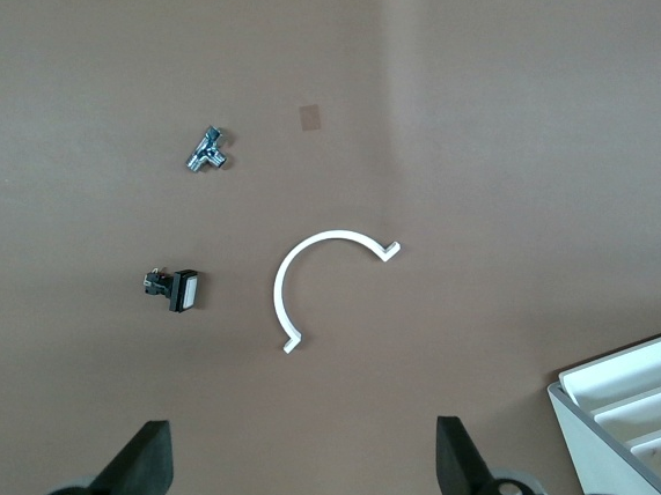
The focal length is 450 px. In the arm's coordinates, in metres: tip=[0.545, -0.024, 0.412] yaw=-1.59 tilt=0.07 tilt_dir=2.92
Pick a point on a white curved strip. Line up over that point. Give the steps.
White curved strip: pixel (332, 235)
Going straight down, the gripper lands at: (331, 254)
Gap right in the picture ≈ 0.002 m
Gap up in the picture ≈ 0.026 m
Picture right, in the arm's axes = (cos(yaw), sin(yaw)) = (cos(-1.59), sin(-1.59)) = (-0.019, -1.000)
Picture up, in the arm's axes = (-sin(yaw), cos(yaw)) = (1.000, -0.019)
Move = gap right * picture right + gap up * picture up = 0.002 * (-0.019, -1.000) + 0.026 * (1.000, -0.019) = (0.026, -0.002) m
Target = tip + move = (0.545, -0.024) + (0.026, -0.002) = (0.571, -0.026) m
Length of the move = sqrt(0.026^2 + (-0.002)^2) = 0.026 m
Lined up before the move (within 0.02 m)? 0.026 >= 0.02, so no
